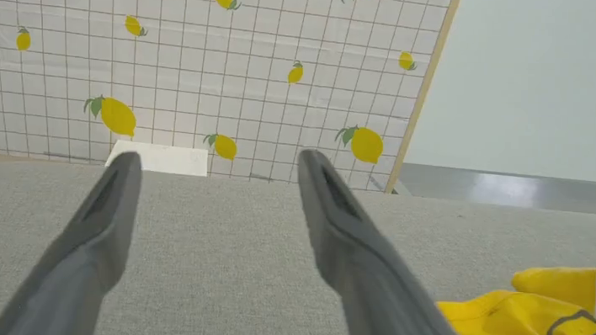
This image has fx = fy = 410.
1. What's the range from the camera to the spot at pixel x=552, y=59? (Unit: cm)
124.2
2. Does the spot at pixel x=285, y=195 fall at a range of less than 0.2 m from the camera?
No
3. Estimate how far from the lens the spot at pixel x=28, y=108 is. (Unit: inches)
33.0
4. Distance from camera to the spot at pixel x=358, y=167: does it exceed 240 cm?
No
